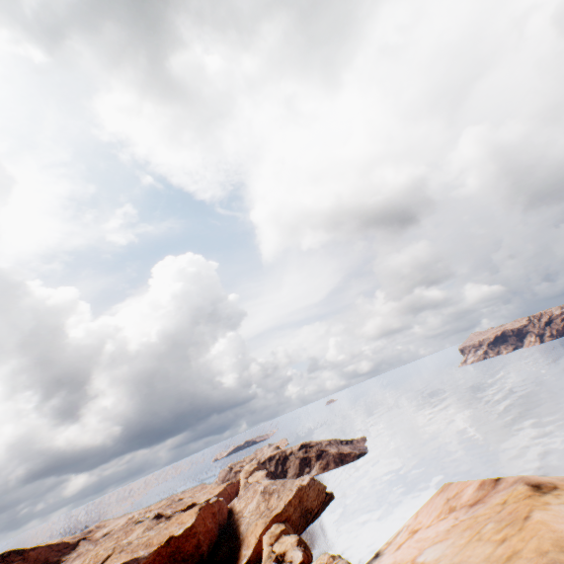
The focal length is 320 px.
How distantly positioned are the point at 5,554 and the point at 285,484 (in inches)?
2610

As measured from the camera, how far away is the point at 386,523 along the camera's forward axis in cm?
5665

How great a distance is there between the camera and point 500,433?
7396cm

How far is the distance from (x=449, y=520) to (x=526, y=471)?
223 ft

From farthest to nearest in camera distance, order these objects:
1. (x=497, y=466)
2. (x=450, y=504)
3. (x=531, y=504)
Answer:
(x=497, y=466)
(x=450, y=504)
(x=531, y=504)

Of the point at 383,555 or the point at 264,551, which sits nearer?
the point at 383,555

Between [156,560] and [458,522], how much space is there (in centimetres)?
7274

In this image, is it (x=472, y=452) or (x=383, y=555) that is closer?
(x=383, y=555)

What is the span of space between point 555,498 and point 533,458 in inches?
2893

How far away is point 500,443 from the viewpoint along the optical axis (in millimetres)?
68181

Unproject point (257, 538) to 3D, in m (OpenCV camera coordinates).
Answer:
(-4.28, 47.89, 62.02)

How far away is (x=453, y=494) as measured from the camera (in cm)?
652

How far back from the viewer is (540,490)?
13.8 feet

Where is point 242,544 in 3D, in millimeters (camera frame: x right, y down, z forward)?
(-7383, 51216, 65017)

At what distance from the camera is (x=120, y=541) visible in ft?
252

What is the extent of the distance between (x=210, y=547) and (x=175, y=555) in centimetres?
1130

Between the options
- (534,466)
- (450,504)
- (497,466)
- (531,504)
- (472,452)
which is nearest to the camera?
(531,504)

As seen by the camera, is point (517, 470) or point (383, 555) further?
point (517, 470)

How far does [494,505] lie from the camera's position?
457 cm

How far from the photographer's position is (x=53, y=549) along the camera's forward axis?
8560cm

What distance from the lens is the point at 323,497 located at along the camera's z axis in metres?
73.2

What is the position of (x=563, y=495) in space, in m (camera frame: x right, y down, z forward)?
(3.56, 2.66, 3.94)

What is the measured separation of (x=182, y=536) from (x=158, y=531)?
28.9 ft
